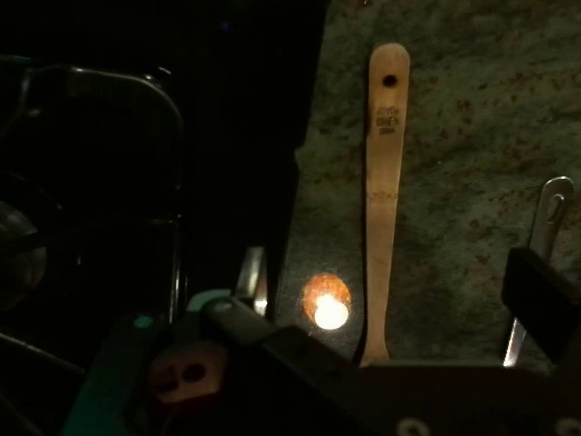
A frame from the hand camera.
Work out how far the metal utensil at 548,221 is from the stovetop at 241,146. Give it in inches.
8.3 inches.
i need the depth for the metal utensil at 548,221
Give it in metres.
0.297 metres.
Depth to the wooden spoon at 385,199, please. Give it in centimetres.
28.3 centimetres.
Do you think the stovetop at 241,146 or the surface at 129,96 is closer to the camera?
The surface at 129,96.
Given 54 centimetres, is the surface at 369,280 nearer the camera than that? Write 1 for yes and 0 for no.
1
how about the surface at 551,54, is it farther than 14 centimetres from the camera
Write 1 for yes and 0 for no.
1
